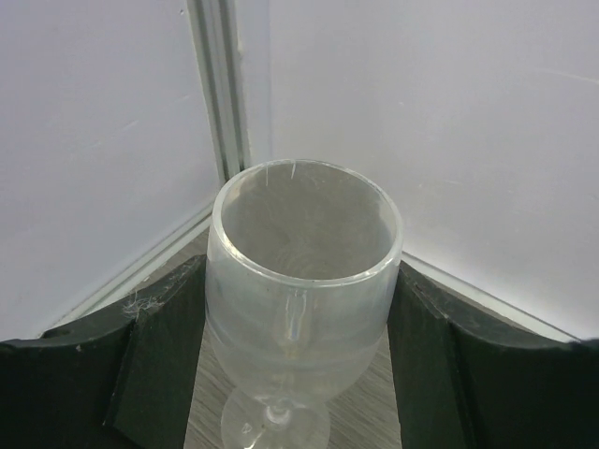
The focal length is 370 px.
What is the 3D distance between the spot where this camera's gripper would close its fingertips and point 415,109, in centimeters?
19.3

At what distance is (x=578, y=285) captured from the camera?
0.932 ft

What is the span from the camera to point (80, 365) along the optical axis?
61 millimetres

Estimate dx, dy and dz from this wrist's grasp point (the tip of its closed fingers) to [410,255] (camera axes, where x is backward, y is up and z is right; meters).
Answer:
(-0.209, -0.012, 0.110)

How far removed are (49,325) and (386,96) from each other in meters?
0.36

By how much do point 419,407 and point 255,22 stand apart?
1.064 feet

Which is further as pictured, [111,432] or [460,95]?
[460,95]

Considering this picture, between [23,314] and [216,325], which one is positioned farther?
[23,314]

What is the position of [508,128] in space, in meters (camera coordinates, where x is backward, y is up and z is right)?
(-0.248, 0.067, 0.143)

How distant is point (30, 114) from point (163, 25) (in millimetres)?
126

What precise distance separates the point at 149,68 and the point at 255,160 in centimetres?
15.7

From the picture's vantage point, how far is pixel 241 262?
0.348ft

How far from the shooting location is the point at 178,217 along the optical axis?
1.385 feet

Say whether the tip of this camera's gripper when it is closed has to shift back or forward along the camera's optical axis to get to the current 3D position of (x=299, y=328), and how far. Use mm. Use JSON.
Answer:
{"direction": "back", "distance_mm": 41}

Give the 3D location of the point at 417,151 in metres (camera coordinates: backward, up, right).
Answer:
(-0.301, 0.062, 0.097)

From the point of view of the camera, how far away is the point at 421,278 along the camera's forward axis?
123mm

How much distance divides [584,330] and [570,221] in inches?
4.15

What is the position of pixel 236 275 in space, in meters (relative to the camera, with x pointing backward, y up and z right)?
(-0.109, -0.015, -0.019)

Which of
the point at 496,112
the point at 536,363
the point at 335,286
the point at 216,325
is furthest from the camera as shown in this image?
the point at 496,112

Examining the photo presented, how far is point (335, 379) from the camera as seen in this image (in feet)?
0.41

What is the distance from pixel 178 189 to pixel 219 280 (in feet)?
1.02

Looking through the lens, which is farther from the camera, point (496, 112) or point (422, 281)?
point (496, 112)

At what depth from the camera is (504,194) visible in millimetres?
277

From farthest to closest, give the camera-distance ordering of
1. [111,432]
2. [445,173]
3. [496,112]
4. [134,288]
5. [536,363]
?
[134,288] → [445,173] → [496,112] → [111,432] → [536,363]

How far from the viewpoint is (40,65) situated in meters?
0.25

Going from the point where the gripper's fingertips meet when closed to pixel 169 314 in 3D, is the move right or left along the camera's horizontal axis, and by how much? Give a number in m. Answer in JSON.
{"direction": "left", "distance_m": 0.035}

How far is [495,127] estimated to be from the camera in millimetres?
253
